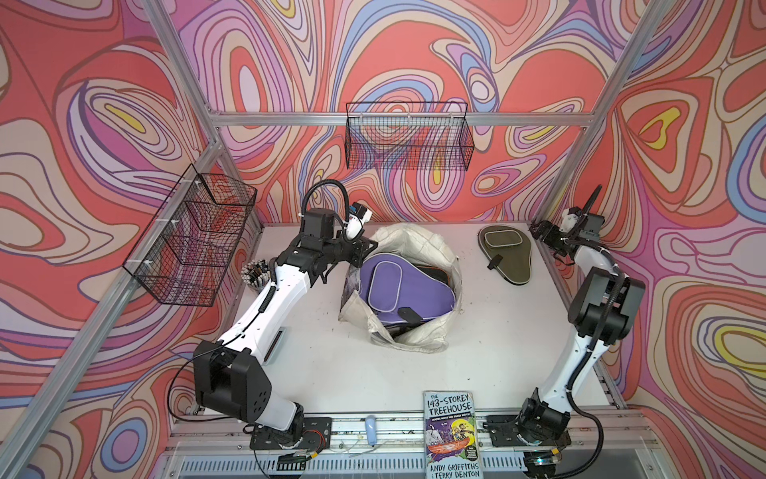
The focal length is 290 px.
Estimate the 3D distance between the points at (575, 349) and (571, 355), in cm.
1.6
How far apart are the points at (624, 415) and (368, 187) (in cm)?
104.9
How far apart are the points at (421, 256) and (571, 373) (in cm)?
44.0
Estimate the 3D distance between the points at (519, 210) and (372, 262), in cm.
74.8
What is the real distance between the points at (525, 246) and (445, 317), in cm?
58.2
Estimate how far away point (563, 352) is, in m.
0.635
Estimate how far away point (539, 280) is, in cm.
104.9
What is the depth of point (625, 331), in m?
0.564
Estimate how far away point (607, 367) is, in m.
0.901
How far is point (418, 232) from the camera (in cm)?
82.4
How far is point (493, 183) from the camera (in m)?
1.127
